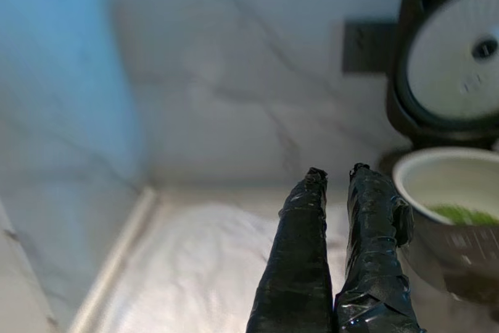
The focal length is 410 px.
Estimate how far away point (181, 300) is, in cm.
62.9
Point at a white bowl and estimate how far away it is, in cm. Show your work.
Position in the image: (475, 179)
Opposite edges: (486, 212), (487, 151)
Apparent size = √((487 − 486)² + (212 − 151)²) = 61 px
Actual size ≈ 9.8 cm
Depth = focal length × actual size / apparent size = 410 × 9.8 / 61 = 65.9 cm
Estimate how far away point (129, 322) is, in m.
0.59
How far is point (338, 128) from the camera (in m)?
0.79
